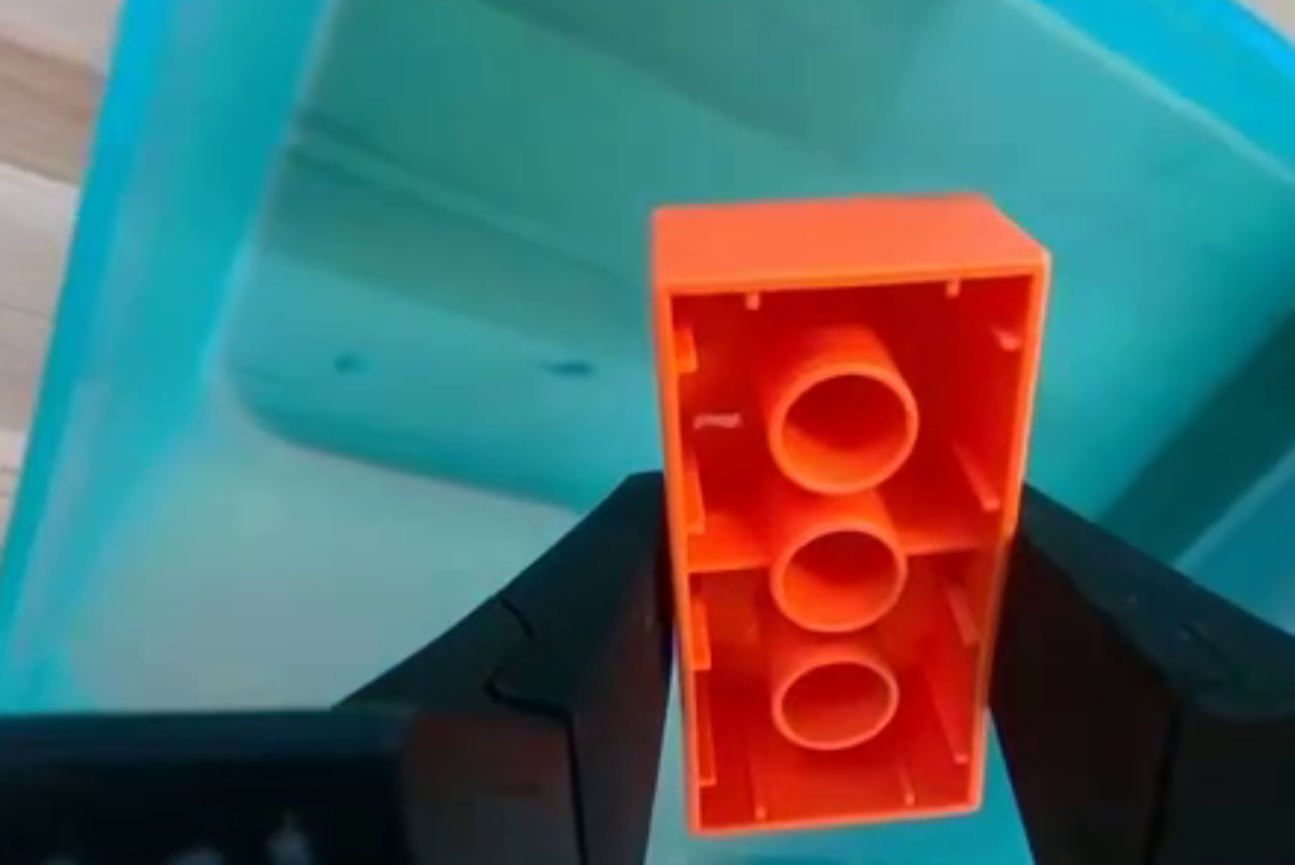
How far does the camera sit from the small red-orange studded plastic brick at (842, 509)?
0.089 metres
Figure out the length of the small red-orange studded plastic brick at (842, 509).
0.065 metres
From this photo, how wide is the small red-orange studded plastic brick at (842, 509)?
0.031 metres
